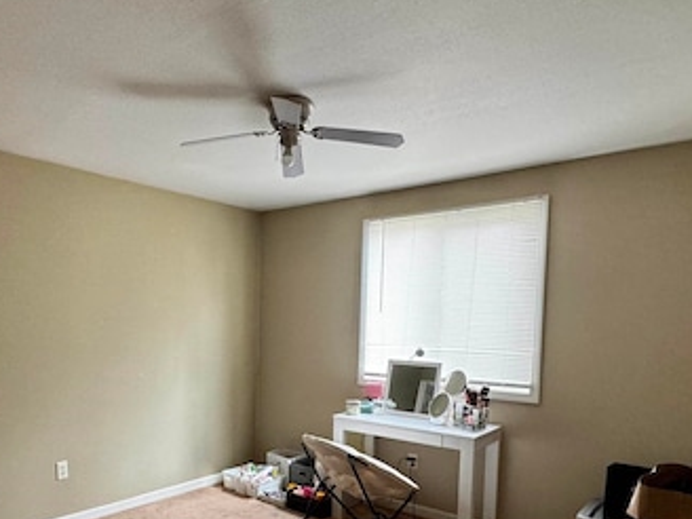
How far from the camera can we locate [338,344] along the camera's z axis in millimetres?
4329

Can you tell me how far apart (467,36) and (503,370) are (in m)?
2.22

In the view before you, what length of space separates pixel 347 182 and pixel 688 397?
2.32 m

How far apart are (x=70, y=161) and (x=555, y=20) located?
103 inches

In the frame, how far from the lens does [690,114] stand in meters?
3.00

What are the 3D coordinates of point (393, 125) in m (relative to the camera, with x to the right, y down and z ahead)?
(0.19, -0.63, 2.95)

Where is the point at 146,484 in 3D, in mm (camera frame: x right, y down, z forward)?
(-1478, 1663, 3625)

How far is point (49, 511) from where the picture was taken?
2.96 metres

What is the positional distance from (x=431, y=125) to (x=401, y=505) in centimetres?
227

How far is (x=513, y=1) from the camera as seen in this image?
1.95 metres

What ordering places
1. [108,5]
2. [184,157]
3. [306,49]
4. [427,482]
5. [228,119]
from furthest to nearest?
1. [427,482]
2. [184,157]
3. [228,119]
4. [306,49]
5. [108,5]

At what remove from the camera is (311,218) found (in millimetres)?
4603

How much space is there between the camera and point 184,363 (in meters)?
4.04

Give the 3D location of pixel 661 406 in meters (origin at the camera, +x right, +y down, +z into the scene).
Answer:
(1.63, 0.82, 3.21)

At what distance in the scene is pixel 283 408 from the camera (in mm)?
4528

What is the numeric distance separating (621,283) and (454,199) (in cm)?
114

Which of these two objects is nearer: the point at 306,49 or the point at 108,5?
the point at 108,5

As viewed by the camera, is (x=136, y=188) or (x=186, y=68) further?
(x=136, y=188)

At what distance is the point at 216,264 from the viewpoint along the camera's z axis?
4.38m

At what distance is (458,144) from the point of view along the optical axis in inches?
129

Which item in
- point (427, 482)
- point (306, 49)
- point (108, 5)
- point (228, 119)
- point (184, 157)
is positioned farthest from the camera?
point (427, 482)

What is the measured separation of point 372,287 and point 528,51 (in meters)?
2.25

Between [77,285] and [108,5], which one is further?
[77,285]
